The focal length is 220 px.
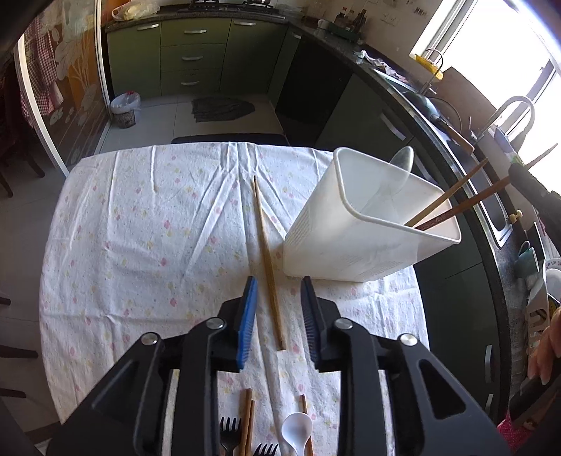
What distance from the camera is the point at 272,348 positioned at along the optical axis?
220 mm

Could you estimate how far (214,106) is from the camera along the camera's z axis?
4.802ft

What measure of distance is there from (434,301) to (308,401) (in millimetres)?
544

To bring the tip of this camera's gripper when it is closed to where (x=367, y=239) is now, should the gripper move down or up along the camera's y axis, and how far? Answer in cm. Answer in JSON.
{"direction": "up", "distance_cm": 2.8}

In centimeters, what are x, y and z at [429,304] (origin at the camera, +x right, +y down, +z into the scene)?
(47.8, 23.3, 52.8)

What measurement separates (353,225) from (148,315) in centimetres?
22.8

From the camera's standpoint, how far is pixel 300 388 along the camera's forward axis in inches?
8.07

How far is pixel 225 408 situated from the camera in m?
0.174

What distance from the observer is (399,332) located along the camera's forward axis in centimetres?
26.8

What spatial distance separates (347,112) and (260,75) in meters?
1.071

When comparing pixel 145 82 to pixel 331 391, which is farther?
pixel 145 82

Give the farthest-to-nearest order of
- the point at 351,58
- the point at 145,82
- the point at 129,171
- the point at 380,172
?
the point at 145,82
the point at 351,58
the point at 129,171
the point at 380,172

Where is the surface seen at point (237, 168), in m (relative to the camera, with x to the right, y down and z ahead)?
(-0.063, -0.097, 0.323)

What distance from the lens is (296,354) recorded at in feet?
0.735

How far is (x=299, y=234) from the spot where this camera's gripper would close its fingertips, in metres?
0.089

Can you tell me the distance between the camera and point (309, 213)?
18.9 cm

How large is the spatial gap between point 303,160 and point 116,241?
0.324 meters

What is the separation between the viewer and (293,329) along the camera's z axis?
237 millimetres

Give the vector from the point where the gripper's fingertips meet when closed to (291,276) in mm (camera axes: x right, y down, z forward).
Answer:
(17, 23, 135)

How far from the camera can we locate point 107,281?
0.198 m

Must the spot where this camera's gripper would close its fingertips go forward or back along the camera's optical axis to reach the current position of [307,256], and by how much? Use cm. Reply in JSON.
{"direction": "forward", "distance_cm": 7.0}

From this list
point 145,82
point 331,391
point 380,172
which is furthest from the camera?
point 145,82

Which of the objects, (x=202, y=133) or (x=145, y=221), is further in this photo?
(x=202, y=133)

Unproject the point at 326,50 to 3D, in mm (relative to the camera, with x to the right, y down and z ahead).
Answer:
(238, -876, 759)

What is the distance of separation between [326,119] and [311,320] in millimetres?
1045

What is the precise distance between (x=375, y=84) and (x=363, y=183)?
26.96 inches

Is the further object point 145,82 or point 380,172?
point 145,82
